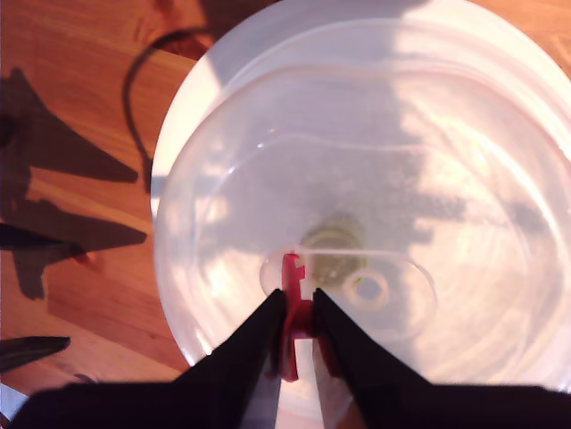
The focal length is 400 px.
<question>I want the one farther from the camera, the point at (381,84) or the point at (14,299).</question>
<answer>point at (14,299)</answer>
<question>Looking at this photo, what's the depth of the point at (219,174) (cm)?</question>
<answer>19.7</answer>
<question>What distance separates the point at (13,363) from the camera (cm)?</question>
<answer>15.1</answer>
<question>Report the point-to-point distance between the point at (14,299) and the point at (316,342). (Unit: cm)</question>
<answer>26.5</answer>
